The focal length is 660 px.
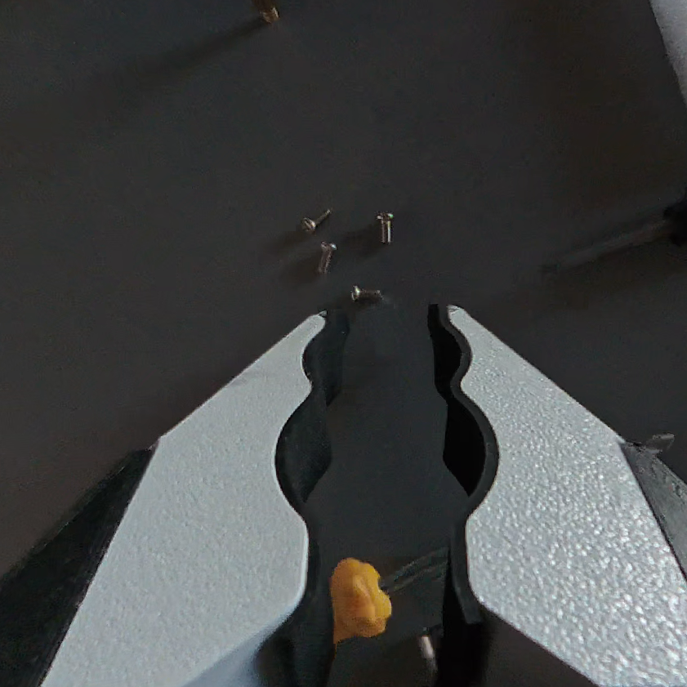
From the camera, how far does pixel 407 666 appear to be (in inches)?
5.79

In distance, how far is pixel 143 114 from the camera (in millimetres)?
179

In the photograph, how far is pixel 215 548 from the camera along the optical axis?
80 mm

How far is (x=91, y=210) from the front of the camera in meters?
0.177

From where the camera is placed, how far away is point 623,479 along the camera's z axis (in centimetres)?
8.5

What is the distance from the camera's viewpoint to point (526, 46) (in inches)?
6.49

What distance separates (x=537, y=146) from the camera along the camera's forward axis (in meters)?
0.159

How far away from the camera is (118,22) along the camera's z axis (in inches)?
7.31

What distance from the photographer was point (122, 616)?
72 millimetres
